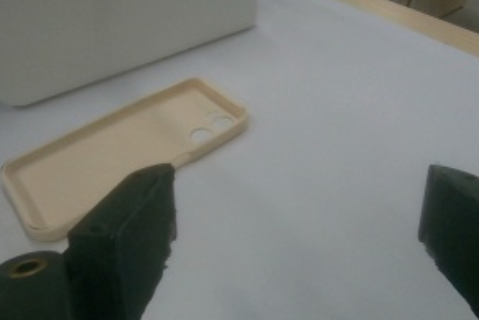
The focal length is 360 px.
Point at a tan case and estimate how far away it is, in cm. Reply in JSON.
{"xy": [175, 124], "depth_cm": 28.6}
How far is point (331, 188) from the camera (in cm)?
24.1
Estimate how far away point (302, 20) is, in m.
0.414
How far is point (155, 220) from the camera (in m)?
0.082
